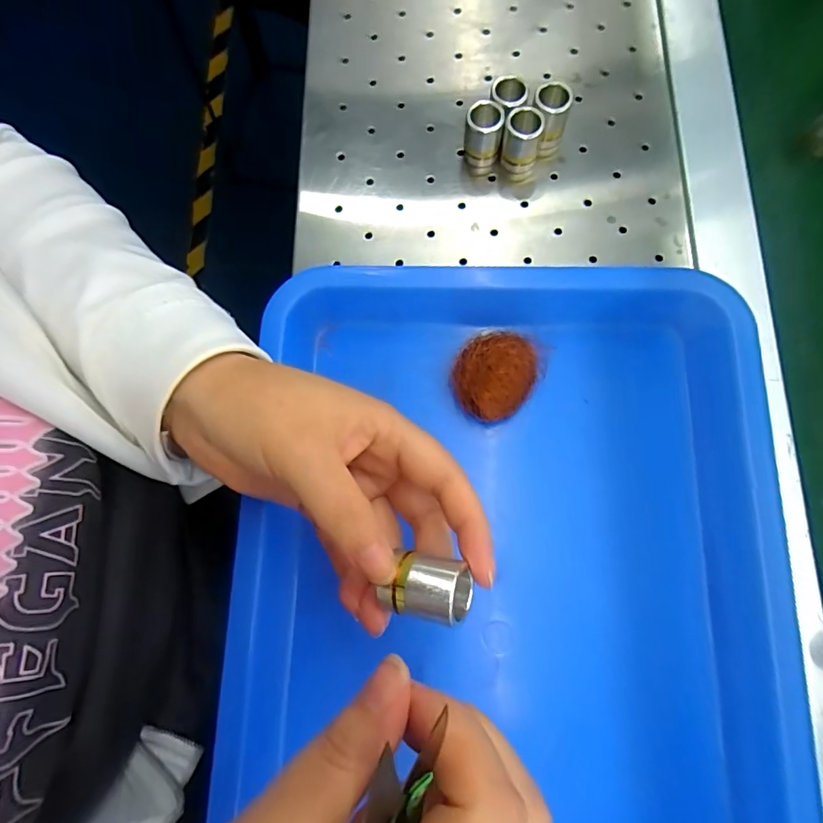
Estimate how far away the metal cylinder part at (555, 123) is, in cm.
30.7
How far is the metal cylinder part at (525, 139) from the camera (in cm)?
30.4
